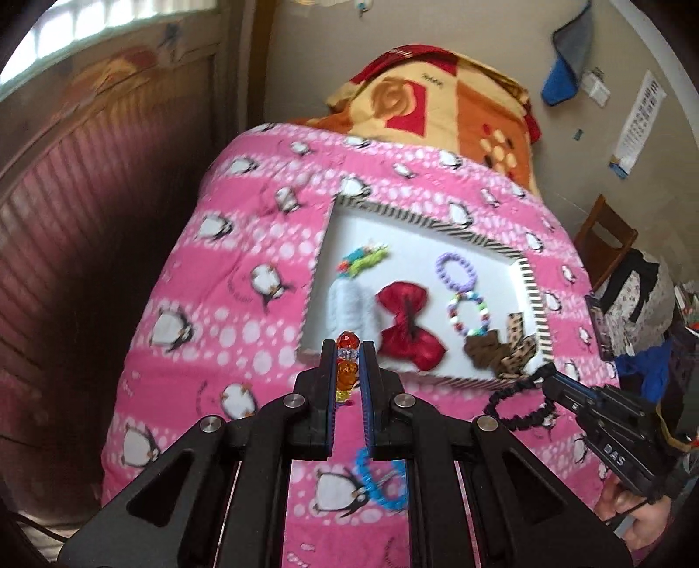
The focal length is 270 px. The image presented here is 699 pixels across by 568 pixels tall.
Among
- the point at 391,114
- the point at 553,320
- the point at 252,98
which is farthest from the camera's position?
the point at 252,98

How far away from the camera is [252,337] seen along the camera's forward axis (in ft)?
0.841

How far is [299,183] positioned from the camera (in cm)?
38.7

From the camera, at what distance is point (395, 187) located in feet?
1.414

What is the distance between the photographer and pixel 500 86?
0.501 metres

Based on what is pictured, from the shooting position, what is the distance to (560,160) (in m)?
0.661

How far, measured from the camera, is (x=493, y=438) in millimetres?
55

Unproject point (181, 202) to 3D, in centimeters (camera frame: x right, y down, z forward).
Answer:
(-35.3, -18.2, 48.4)

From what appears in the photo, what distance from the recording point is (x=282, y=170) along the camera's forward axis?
390 millimetres

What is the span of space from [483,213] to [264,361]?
1.485 feet

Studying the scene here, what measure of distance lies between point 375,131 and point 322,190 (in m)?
0.239

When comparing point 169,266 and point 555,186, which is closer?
point 169,266

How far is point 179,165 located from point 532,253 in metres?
0.728

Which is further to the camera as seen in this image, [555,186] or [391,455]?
[555,186]

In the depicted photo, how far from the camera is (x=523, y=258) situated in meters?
0.382

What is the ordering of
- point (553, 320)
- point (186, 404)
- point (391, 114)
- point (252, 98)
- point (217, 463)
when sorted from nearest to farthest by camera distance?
point (217, 463) → point (186, 404) → point (553, 320) → point (391, 114) → point (252, 98)

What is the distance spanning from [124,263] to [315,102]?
0.660 metres

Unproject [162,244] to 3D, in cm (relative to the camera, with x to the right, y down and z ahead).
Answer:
(-36.5, -8.4, 44.4)

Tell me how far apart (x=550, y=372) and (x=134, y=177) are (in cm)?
56.8

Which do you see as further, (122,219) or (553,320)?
(553,320)

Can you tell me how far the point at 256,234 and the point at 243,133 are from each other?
0.933 ft

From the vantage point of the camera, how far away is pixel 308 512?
6.87 inches

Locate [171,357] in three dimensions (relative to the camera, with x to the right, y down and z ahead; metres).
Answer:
(-0.173, 0.071, 0.221)
